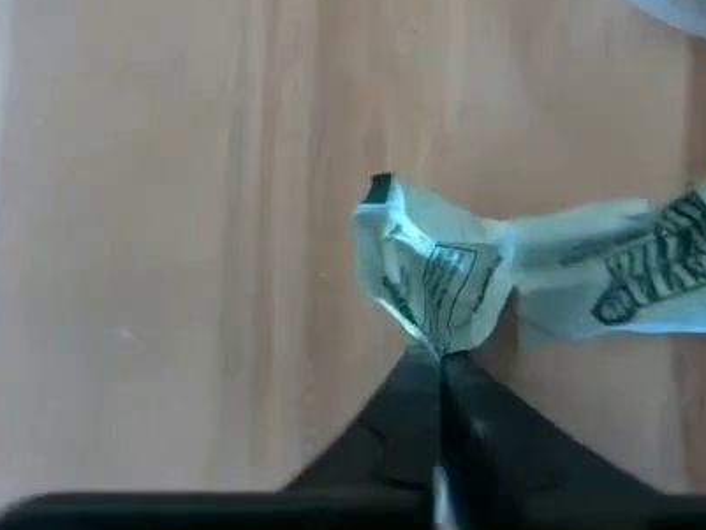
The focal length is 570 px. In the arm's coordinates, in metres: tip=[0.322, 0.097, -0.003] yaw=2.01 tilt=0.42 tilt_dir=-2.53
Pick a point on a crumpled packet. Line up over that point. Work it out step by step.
Crumpled packet: at (430, 277)
Where the gripper would land: (442, 381)
Error right in the image ≈ -0.002 m
Error up in the image ≈ 0.019 m
Image right, in the arm's axes = (cos(yaw), sin(yaw)) = (cos(2.01), sin(2.01)) = (-0.425, 0.905)
Image up, in the arm's axes = (-sin(yaw), cos(yaw)) = (-0.905, -0.425)
Move = error right × image right + error up × image up = -0.002 × (-0.425, 0.905) + 0.019 × (-0.905, -0.425) = (-0.016, -0.010) m
Goal = tip + move = (0.322, 0.097) + (-0.016, -0.010) = (0.306, 0.087) m
Length of the move = √((-0.016)² + (-0.010)²) = 0.019 m
Lined up to begin with (within 0.02 m)? 0.019 < 0.02, so yes
